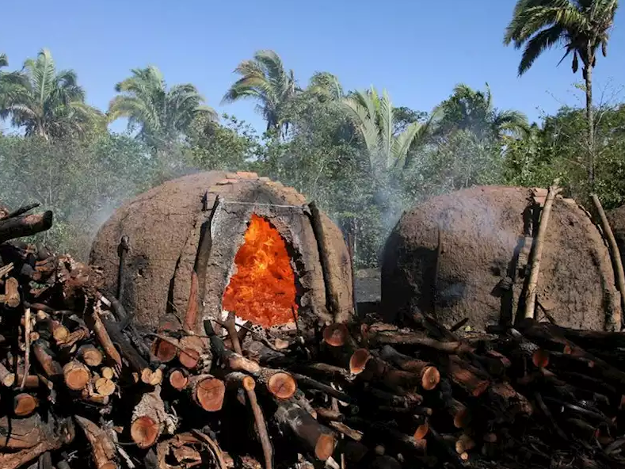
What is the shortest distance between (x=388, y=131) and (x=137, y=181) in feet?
35.5

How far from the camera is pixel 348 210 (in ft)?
78.3

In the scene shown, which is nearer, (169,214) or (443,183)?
(169,214)

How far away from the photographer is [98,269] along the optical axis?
5.50 metres

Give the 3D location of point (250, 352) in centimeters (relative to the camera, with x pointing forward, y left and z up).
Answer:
(532, 53, -100)

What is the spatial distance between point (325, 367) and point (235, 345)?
2.47 feet

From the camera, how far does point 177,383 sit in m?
4.35

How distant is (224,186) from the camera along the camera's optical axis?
819 cm

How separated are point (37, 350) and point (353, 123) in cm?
2261

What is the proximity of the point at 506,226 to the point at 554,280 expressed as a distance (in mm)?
954

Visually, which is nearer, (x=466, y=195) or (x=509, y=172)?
(x=466, y=195)

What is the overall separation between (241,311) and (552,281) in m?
4.21

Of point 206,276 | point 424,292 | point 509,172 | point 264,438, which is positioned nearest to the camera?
point 264,438

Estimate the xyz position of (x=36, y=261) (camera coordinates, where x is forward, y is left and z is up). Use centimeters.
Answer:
(501, 225, -22)

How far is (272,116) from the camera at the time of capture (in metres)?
33.6

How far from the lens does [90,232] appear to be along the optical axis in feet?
63.0

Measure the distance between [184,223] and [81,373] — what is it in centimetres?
407

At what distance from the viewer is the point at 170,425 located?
429 centimetres

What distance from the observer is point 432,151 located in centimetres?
2580

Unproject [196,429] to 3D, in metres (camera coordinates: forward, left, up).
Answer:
(4.47, 0.84, -1.40)

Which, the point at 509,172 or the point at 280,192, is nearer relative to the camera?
the point at 280,192

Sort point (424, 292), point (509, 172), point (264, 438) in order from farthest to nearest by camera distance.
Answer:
1. point (509, 172)
2. point (424, 292)
3. point (264, 438)

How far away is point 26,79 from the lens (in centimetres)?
3034
